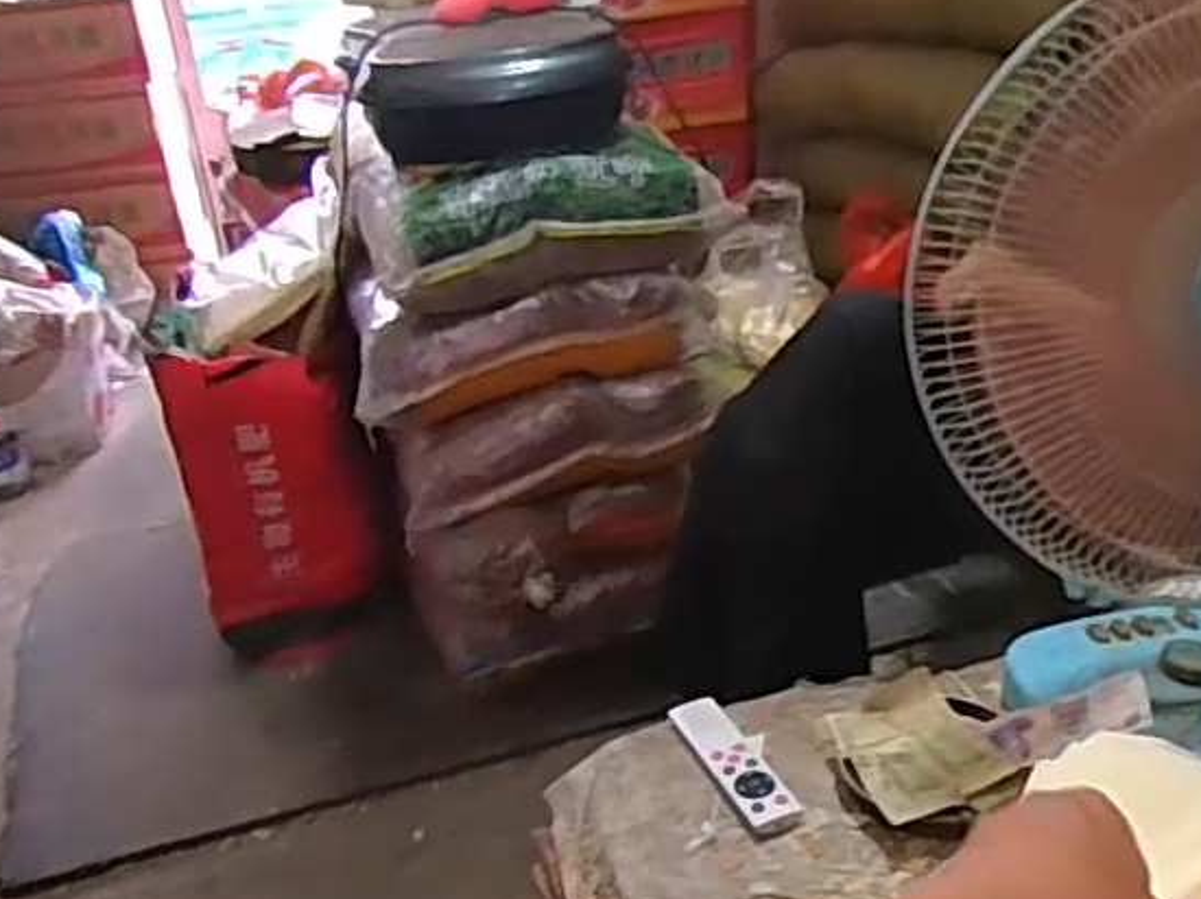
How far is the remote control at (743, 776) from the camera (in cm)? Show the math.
Opposite edges: (692, 701), (786, 830)
True size parallel to the image plane ≈ 11.7 cm
Size in pixels = √((786 - 692)² + (830 - 701)²) = 160 px
Focal length ≈ 1230 px
Depth = focal length · true size / size in pixels = 1230 · 11.7 / 160 = 89.9 cm
